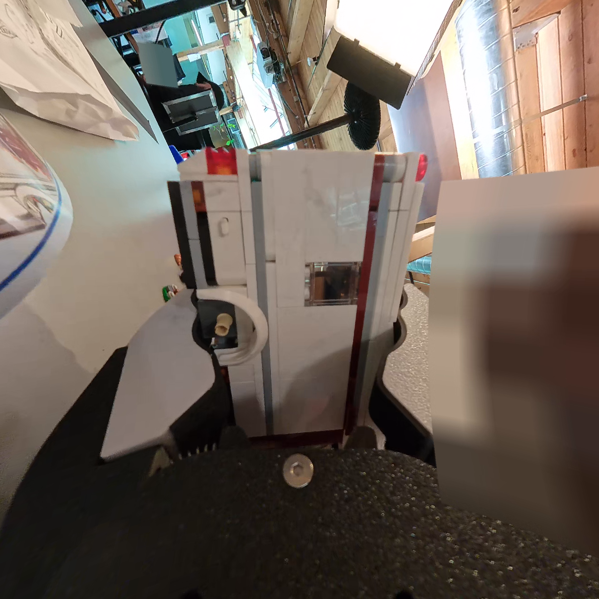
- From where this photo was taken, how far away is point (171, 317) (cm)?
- The range from the camera to point (171, 317) is 10 cm.
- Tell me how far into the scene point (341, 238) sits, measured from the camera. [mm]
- From the lens, point (341, 238) is about 83 mm away.
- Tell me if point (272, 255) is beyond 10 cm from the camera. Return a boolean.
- false
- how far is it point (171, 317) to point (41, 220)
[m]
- The distance separating point (171, 317) and point (41, 220) is roughly 0.05 m.
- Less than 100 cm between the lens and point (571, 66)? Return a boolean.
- false
